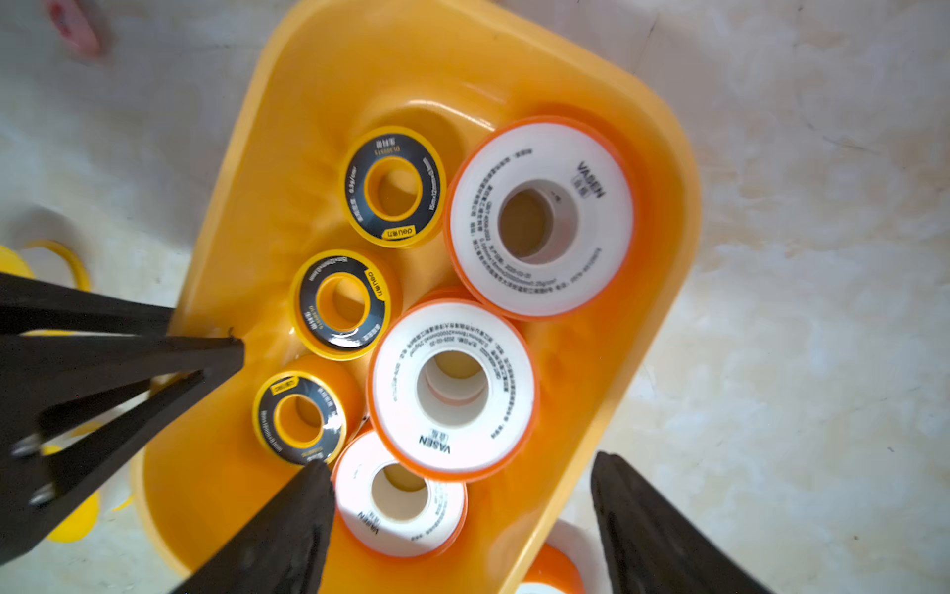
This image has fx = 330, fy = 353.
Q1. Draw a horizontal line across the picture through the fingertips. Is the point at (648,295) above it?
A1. yes

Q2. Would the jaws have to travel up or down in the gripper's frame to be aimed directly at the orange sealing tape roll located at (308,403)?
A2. down

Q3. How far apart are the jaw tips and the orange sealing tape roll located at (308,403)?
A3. around 12.7cm

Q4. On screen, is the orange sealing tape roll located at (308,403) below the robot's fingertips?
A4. no

